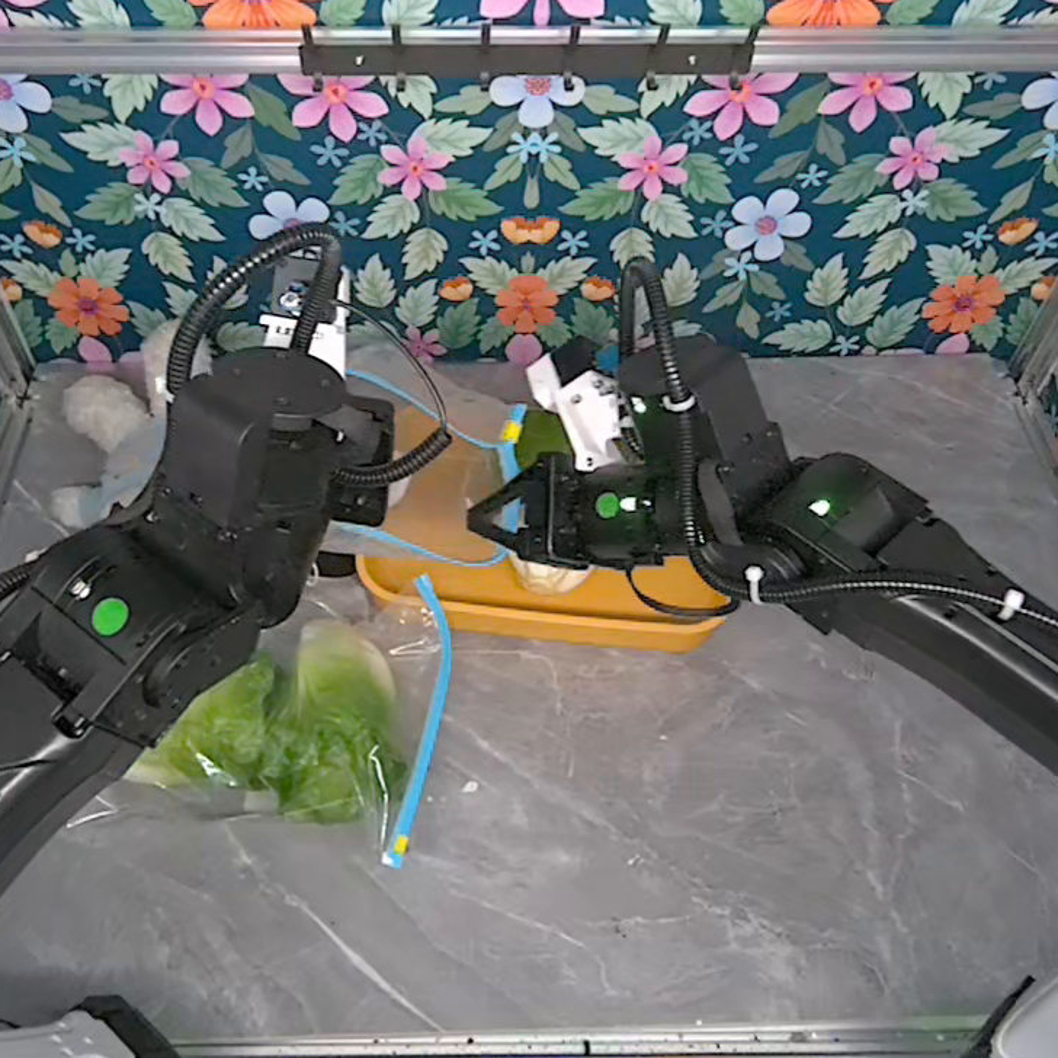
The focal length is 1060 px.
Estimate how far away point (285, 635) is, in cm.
92.0
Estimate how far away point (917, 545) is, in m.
0.524
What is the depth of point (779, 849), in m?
0.885
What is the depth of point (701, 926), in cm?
84.6
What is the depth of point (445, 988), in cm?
81.8
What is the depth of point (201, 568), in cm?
46.1
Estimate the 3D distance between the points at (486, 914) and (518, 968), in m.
0.047
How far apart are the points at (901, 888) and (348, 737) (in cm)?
46.5
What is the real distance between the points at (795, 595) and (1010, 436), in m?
0.785
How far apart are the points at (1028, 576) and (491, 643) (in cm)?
53.7
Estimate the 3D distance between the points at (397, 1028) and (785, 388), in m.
0.787
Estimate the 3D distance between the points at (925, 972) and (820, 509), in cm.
49.8
